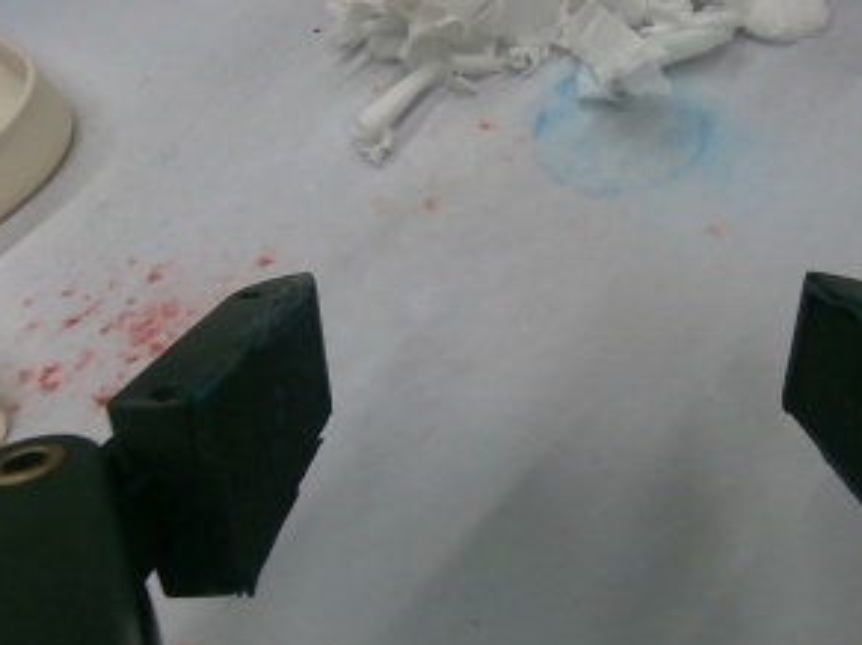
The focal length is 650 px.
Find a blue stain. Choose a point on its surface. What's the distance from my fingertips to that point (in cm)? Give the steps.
Where the fingertips would meet: pixel (552, 327), depth ≈ 10.8 cm
Blue stain: pixel (614, 149), depth ≈ 16.3 cm
Forward = object depth − fingertip depth = 16.3 − 10.8 = 5.5 cm
Right of the fingertips ≈ 1.8 cm
Down from the fingertips ≈ -4.8 cm
Distance = √(forward² + right² + down²) = √(5.5² + 1.8² + (-4.8)²) = 7.5 cm
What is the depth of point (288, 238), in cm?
17.0
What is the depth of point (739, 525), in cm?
11.5
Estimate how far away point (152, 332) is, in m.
0.163
